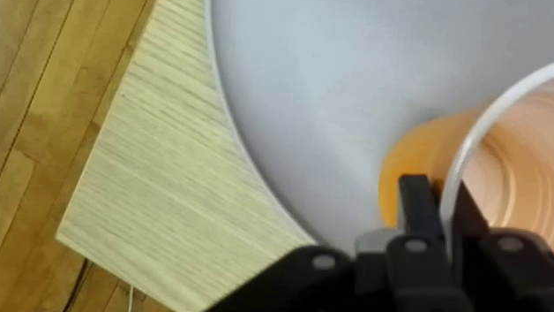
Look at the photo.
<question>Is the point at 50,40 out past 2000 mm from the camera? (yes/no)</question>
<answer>no</answer>
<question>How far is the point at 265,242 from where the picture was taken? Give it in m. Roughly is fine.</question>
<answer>approx. 0.30 m</answer>
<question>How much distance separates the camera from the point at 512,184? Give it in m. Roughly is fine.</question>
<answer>approx. 0.25 m</answer>
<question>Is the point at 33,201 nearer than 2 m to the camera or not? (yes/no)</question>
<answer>yes</answer>
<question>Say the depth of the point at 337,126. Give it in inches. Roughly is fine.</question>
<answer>approx. 11 in</answer>
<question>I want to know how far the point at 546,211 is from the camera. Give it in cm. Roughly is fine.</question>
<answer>approx. 24 cm</answer>
